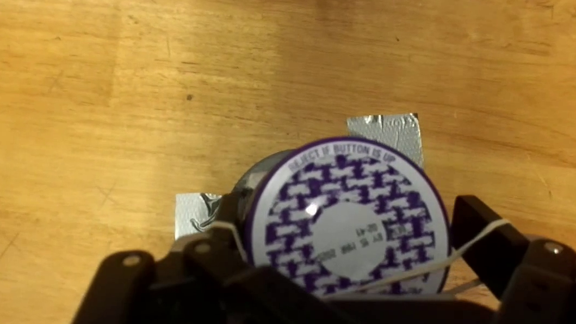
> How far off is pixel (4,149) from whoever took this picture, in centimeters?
25.4 centimeters
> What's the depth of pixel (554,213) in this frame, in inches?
10.8 inches
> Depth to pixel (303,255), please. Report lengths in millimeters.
123 millimeters
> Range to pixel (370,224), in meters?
0.126 meters
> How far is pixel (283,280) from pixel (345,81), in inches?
8.0 inches
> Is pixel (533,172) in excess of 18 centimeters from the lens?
yes
